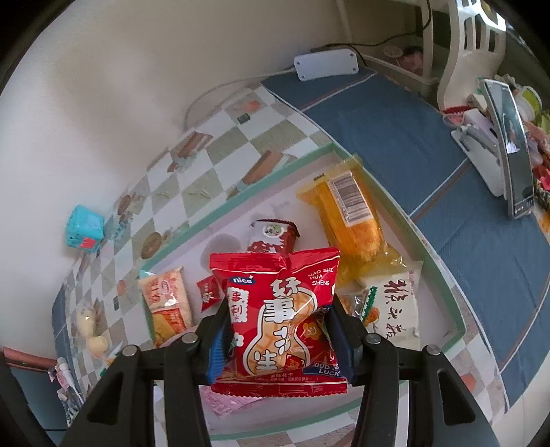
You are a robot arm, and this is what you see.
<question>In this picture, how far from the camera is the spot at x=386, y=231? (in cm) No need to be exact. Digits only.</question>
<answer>18</answer>
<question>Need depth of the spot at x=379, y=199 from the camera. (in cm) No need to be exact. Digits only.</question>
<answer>18</answer>
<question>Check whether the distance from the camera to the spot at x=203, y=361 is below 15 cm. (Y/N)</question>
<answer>Y</answer>
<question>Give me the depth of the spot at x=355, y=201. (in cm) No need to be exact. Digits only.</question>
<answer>16</answer>
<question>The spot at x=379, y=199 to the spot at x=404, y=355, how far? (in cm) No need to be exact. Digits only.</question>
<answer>15</answer>
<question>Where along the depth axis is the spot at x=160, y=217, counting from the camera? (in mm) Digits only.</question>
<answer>304</answer>
